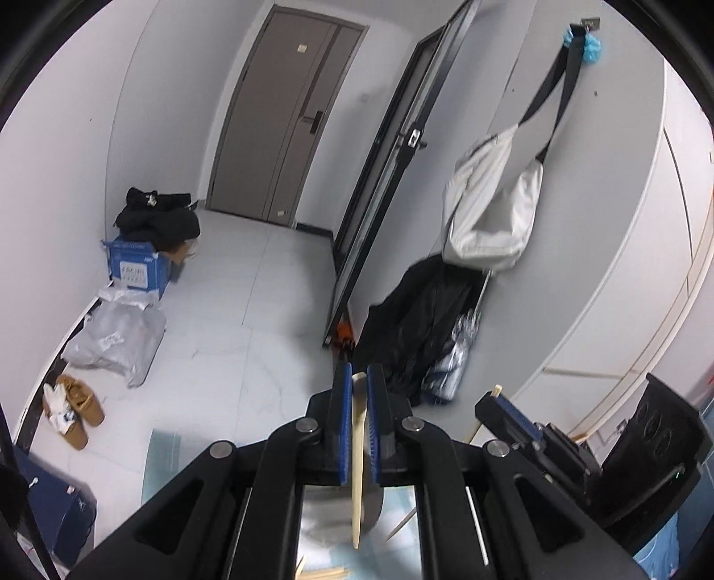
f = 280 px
Is the gap between the camera and the point at (121, 295) smaller than 2 metres? Yes or no?
Answer:
yes
Out of the point at (201, 273) and the point at (169, 269), which one is the farther away?
Answer:
the point at (201, 273)
Depth of the point at (305, 241) from the viewer?
Answer:
2.28 metres
which one closer to camera, the point at (262, 174) or the point at (274, 281)?
Answer:
the point at (274, 281)
